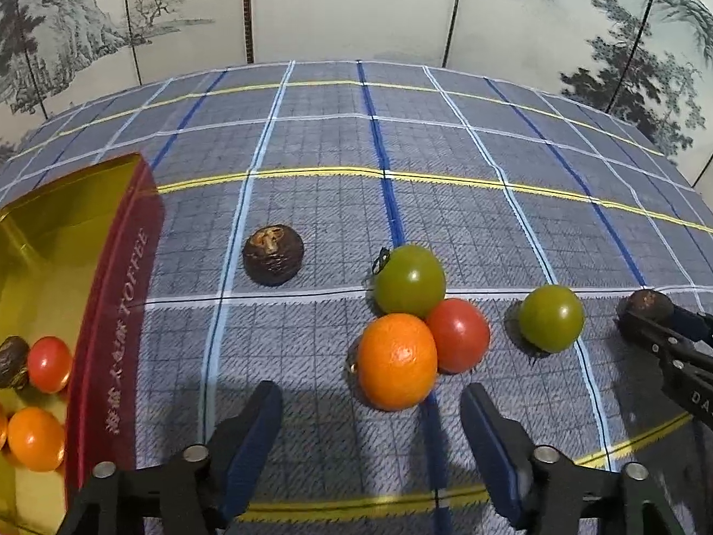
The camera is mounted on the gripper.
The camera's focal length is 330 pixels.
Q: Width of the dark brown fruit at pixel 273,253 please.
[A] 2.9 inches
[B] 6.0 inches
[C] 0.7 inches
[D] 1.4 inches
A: D
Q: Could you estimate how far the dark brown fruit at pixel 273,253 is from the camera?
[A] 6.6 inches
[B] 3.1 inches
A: A
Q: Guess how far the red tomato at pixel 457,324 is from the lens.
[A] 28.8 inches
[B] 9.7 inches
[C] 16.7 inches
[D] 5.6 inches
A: D
